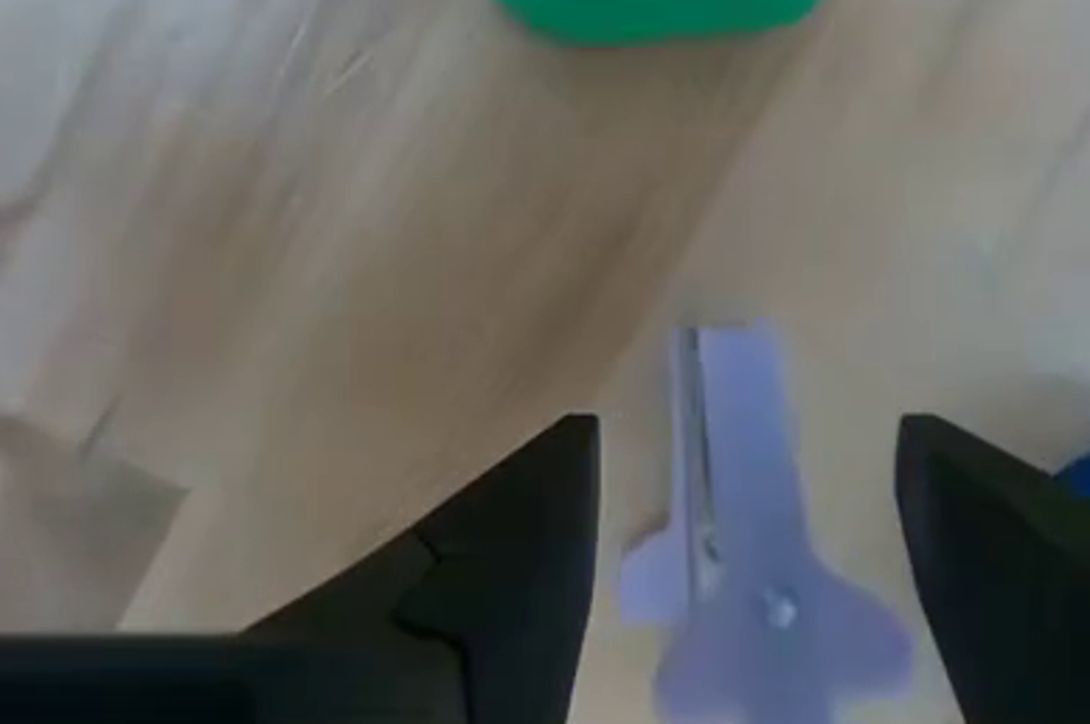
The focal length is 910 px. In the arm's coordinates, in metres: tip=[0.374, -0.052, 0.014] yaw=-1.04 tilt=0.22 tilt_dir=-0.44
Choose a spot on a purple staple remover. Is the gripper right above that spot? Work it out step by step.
Purple staple remover: pixel (734, 537)
Where the gripper would land: (741, 430)
Gap right in the image ≈ -0.003 m
Gap up in the image ≈ -0.011 m
Image right, in the arm's axes = (cos(yaw), sin(yaw)) = (cos(-1.04), sin(-1.04)) = (0.506, -0.862)
Image up, in the arm's axes = (-sin(yaw), cos(yaw)) = (0.862, 0.506)
Move = gap right · image right + gap up · image up = -0.003 · (0.506, -0.862) + (-0.011) · (0.862, 0.506) = (-0.011, -0.003) m
New position = tip + move = (0.374, -0.052) + (-0.011, -0.003) = (0.363, -0.055) m
Length of the move = √((-0.011)² + (-0.003)²) = 0.011 m
Lined up (within 0.02 m)? 0.011 < 0.02, so yes
